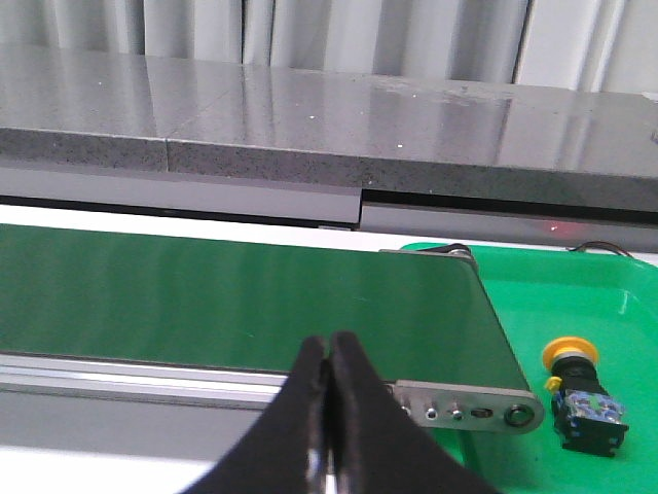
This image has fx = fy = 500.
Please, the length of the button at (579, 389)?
approximately 8.3 centimetres
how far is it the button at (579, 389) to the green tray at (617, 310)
approximately 18.4 centimetres
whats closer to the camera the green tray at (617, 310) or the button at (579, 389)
the button
